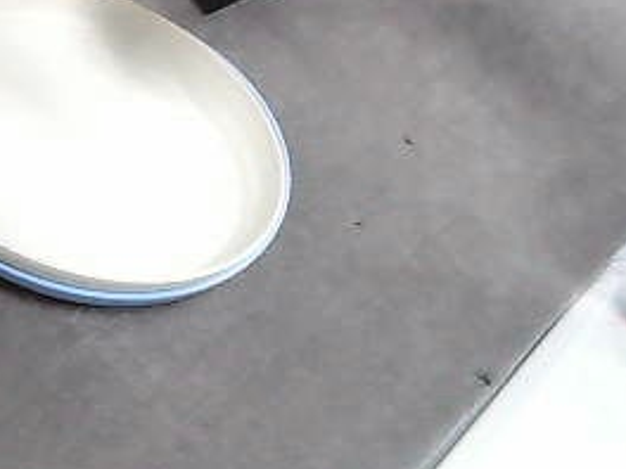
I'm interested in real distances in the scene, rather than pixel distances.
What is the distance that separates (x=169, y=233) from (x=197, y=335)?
0.054 meters

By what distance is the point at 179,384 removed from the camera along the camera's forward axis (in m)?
0.472

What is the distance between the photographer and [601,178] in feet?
2.230

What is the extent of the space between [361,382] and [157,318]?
10.2cm

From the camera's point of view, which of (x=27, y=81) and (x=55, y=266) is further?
(x=27, y=81)

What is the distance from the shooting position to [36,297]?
0.474 meters

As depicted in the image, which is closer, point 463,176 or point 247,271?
point 247,271

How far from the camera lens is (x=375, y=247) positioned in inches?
22.62

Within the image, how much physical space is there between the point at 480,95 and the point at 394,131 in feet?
0.253

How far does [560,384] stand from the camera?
0.553 metres

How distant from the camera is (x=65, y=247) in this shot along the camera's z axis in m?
0.486

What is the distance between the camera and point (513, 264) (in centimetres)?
60.3

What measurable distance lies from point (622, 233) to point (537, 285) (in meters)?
0.083

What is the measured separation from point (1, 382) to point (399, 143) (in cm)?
29.0

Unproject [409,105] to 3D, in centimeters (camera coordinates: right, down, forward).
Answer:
(5.5, -7.5, 66.2)

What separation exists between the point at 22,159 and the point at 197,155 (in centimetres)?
9.2

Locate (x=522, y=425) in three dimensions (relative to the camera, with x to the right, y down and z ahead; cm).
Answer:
(10.1, 9.2, 52.7)

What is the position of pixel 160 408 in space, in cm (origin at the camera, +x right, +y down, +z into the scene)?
(-6.6, 7.6, 46.1)

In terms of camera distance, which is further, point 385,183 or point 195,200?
point 385,183

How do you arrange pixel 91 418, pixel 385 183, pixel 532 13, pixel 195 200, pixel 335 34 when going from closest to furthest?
pixel 91 418 → pixel 195 200 → pixel 385 183 → pixel 335 34 → pixel 532 13

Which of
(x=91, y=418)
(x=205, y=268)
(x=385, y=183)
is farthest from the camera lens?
(x=385, y=183)

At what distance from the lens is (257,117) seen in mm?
567

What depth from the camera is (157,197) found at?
52.9cm
